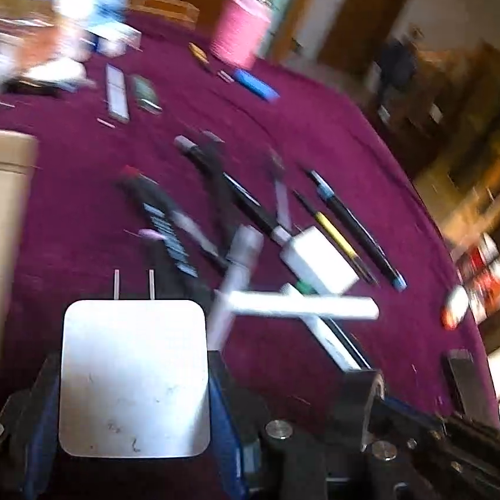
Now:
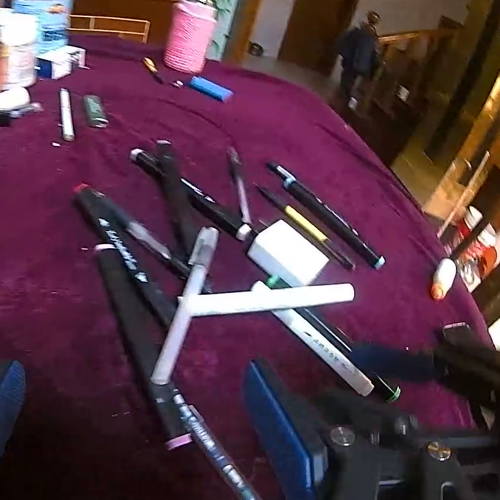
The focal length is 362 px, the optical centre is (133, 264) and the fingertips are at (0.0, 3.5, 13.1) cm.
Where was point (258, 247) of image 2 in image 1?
[292, 251]
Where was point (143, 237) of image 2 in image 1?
[186, 228]
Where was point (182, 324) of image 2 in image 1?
[221, 319]
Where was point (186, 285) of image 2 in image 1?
[224, 280]
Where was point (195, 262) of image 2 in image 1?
[233, 258]
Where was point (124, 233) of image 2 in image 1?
[168, 221]
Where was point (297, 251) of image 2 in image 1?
[328, 261]
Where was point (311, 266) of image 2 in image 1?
[340, 278]
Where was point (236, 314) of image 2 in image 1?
[272, 316]
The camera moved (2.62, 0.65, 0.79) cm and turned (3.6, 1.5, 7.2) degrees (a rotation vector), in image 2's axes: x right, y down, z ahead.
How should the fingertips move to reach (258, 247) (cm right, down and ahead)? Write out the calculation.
Same point in image 1: (292, 251)
Lens distortion: too large to triangulate
Depth ≈ 28.7 cm
Right of the camera ≈ 10.3 cm
Down from the camera ≈ -1.4 cm
From the fingertips = (right, down, depth) − fingertips = (10.3, -1.4, 28.7) − (0.0, 3.5, 13.1) = (10.3, -4.9, 15.6) cm
Between the fingers? no
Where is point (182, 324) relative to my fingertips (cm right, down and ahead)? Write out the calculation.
Same point in image 1: (221, 319)
Lens distortion: small
With the camera's turn undone = (221, 319) rotated by (-3.6, -1.5, -7.2) degrees = (220, 331)
Parallax in x = 220 − 182 = 38 px
Pixels from centre = 220 − 133 = 87 px
Depth = (focal length × move right − pixels from centre × move ahead) ÷ parallax = (362 × 2.62 − 87 × 0.79) ÷ 38 = (948.44 − 68.73) ÷ 38 = 879.71 ÷ 38 = 23.2 cm
Right of the camera = (x − centre x) × depth ÷ focal length = (182 − 133) × 23.2 ÷ 362 = 3.1 cm
Down from the camera = (y − centre y) × depth ÷ focal length = (324 − 264) × 23.2 ÷ 362 = 3.8 cm
From the fingertips = (right, down, depth) − fingertips = (3.1, 3.8, 23.2) − (0.0, 3.5, 13.1) = (3.1, 0.3, 10.1) cm
Between the fingers? no
